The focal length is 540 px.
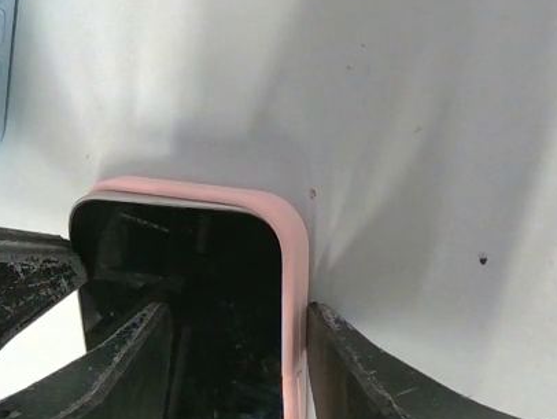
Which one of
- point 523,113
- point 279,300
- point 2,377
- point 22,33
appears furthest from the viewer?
point 2,377

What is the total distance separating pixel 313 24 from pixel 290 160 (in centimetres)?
3.3

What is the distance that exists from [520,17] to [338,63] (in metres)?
0.039

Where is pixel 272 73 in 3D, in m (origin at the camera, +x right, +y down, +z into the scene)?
(-0.002, -0.034, 0.140)

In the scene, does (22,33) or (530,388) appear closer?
(530,388)

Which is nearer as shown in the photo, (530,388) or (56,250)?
(530,388)

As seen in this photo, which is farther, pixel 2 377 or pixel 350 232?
pixel 2 377

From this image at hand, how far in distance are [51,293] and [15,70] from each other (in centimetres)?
8.0

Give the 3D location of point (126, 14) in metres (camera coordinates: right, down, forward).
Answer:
(-0.044, -0.056, 0.156)

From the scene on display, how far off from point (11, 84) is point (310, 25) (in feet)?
0.364

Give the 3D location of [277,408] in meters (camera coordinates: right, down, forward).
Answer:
(0.000, 0.056, 0.147)

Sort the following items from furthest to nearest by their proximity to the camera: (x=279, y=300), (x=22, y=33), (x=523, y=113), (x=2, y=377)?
(x=2, y=377), (x=22, y=33), (x=279, y=300), (x=523, y=113)

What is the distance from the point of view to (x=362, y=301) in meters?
0.142

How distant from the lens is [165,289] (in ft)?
0.498

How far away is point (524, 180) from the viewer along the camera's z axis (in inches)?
4.71

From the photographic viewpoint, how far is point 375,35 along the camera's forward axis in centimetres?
12.7

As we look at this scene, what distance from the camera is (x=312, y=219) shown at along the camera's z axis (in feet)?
0.471

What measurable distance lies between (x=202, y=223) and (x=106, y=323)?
52mm

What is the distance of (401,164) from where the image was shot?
13.1 centimetres

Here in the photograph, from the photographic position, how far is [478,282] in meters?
0.128

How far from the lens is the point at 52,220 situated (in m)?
0.188

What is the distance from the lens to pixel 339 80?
13.3cm

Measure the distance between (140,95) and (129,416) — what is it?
99 mm
